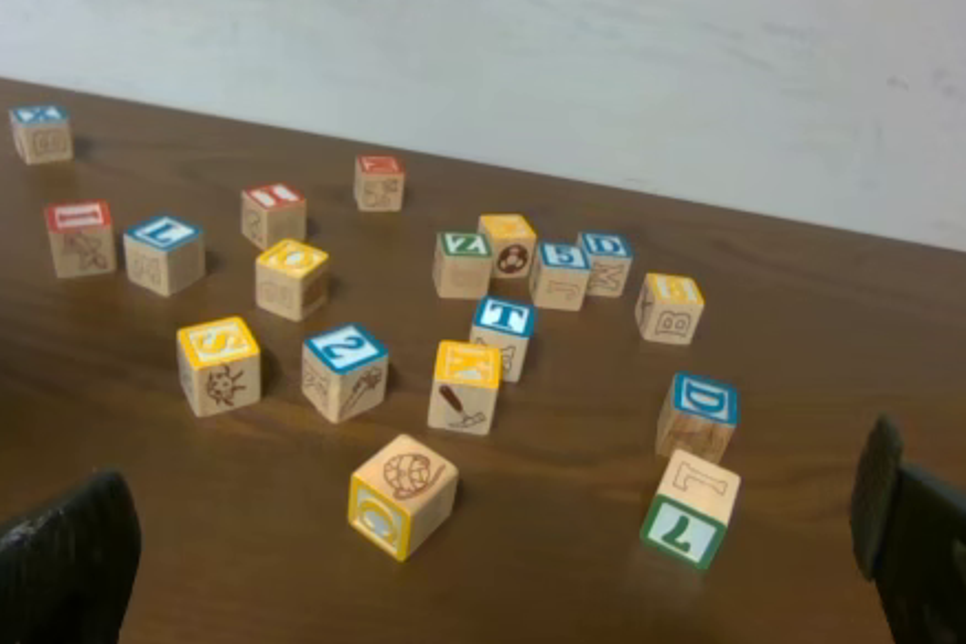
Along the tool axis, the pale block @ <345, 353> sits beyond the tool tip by 8 in.
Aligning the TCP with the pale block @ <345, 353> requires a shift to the left.
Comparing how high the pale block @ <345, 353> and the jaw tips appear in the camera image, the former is higher.
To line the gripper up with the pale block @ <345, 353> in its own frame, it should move 3 in to the left and 4 in down.
